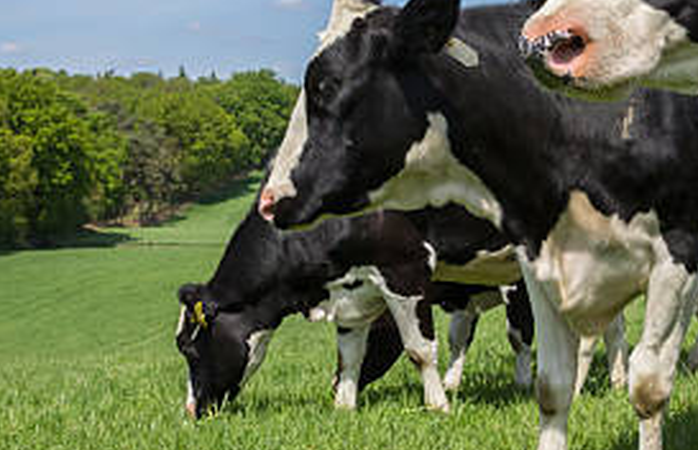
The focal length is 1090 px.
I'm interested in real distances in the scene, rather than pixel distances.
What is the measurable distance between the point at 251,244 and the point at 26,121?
241ft

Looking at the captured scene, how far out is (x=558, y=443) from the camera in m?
5.50

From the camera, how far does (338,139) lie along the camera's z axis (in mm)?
6040

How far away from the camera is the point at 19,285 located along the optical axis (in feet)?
166

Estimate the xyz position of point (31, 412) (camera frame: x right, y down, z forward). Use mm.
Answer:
(-2373, 1406, 8496)

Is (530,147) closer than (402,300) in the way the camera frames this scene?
Yes

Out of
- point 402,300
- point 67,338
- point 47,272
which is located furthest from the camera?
point 47,272

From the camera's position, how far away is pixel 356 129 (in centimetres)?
599

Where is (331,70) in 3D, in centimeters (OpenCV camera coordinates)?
(-10, -86, 602)

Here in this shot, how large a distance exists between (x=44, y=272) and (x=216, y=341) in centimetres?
4674

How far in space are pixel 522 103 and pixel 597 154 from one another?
0.49 meters

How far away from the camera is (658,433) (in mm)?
5344

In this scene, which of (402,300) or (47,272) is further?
(47,272)

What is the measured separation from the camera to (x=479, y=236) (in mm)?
9170

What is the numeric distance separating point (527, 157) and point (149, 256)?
5702 centimetres

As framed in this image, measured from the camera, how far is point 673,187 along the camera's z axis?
5391 millimetres

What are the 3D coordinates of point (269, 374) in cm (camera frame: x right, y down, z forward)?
(-86, 165, 1229)

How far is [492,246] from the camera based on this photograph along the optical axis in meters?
9.13

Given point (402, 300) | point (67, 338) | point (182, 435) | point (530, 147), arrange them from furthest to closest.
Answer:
point (67, 338)
point (402, 300)
point (182, 435)
point (530, 147)

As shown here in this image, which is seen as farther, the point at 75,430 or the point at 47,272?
the point at 47,272

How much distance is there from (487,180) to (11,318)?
38.1 m

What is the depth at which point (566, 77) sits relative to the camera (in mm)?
2731

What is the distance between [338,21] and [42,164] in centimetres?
7674
